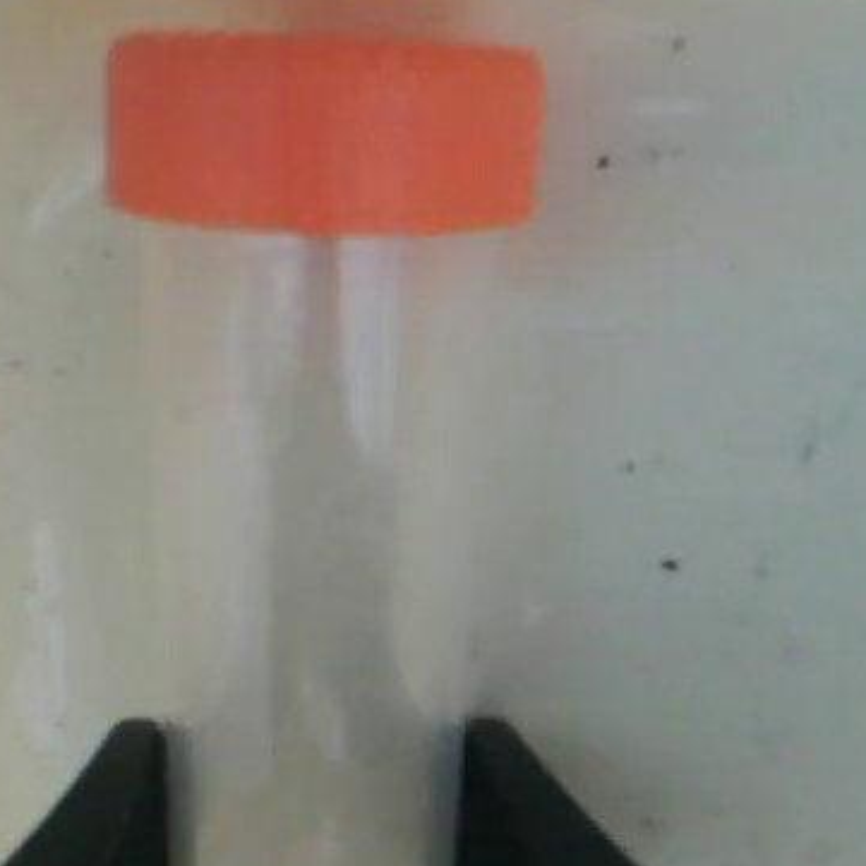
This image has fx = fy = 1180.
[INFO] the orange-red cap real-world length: 32 millimeters
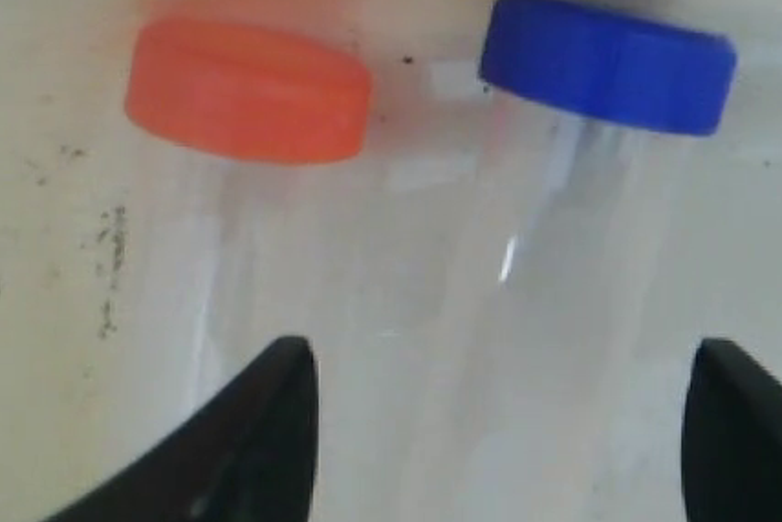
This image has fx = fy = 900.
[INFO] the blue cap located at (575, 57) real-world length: 32 millimeters
